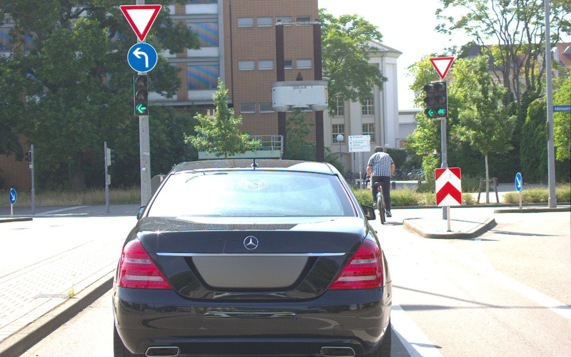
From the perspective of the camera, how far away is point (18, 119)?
58.0 meters

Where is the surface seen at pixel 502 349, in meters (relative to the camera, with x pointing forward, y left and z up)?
(8.40, -1.80, -1.43)

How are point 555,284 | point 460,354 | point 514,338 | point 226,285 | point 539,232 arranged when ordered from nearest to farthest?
1. point 226,285
2. point 460,354
3. point 514,338
4. point 555,284
5. point 539,232

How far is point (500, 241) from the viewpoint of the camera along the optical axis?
1922cm

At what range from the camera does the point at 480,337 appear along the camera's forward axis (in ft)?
29.5

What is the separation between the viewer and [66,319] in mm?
9322

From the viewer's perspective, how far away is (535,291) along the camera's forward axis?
12.1 m

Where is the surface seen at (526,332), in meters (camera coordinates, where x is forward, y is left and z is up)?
(9.14, -2.18, -1.40)

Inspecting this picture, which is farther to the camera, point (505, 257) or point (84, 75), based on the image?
point (84, 75)

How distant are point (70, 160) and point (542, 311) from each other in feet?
207

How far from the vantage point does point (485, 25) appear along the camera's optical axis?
78292 mm

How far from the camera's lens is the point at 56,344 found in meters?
8.42

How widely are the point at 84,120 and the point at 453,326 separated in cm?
4985

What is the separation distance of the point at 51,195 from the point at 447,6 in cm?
3267

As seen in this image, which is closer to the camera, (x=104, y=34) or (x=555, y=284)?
(x=555, y=284)

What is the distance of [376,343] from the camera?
576cm

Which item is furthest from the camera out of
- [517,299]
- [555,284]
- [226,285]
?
[555,284]

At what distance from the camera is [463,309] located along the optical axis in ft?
34.7

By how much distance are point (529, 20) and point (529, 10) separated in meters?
1.23

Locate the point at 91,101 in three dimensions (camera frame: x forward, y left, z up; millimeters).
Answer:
(59111, 11158, 4213)

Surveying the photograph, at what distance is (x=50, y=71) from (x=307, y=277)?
2119 inches

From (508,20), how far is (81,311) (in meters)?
70.8

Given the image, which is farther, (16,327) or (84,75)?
(84,75)
